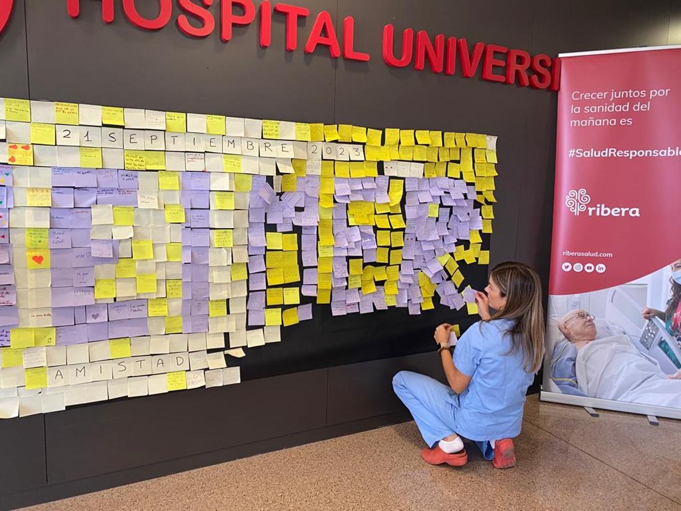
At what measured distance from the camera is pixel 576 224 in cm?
313

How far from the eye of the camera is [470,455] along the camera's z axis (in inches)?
104

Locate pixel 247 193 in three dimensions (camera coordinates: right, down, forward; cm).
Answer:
(-44, -29, 238)

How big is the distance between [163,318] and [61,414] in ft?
1.87

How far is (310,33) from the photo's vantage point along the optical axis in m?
2.42

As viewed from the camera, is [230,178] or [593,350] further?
[593,350]

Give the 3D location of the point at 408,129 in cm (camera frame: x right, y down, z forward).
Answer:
(37, -68, 275)

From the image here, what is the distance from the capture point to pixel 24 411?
6.84 feet

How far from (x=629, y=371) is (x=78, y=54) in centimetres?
340

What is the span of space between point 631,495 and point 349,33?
2.55 meters

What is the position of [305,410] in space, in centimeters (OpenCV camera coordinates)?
(-18, 82, 266)

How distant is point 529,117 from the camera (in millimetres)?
3129

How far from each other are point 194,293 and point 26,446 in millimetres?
919

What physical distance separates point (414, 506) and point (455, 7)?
8.31 ft

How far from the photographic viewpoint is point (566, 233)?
315 cm

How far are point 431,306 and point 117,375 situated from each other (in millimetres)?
1700

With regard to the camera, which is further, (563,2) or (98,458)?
(563,2)

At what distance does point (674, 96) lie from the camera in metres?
2.96

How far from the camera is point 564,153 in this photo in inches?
123

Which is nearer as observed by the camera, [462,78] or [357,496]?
[357,496]

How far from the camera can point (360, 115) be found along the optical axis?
2615 mm
